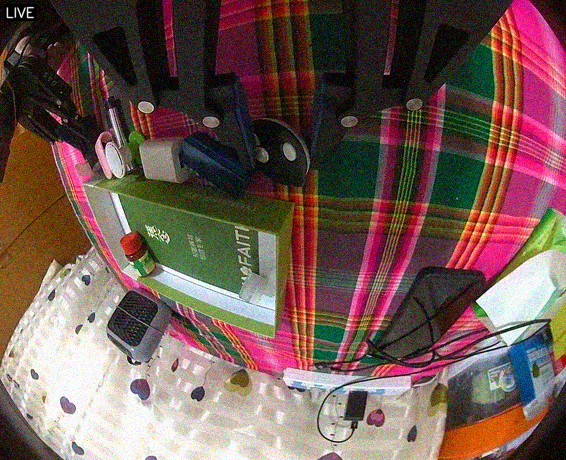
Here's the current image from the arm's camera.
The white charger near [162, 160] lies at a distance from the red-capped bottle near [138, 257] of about 6.1 in.
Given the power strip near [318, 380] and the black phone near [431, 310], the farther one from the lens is the power strip.
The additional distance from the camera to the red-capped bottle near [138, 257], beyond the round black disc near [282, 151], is 4.6 in.
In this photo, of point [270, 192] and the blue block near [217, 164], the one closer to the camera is the blue block near [217, 164].
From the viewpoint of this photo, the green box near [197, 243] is 8.0 in away.
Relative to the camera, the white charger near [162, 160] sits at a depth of 5.4 in.
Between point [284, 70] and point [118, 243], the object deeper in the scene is point [118, 243].
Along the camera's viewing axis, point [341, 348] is 10.0 in out.
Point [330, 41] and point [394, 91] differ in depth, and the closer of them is point [394, 91].
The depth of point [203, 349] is 18.5 in.
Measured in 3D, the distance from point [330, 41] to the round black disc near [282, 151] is 2.7 in.
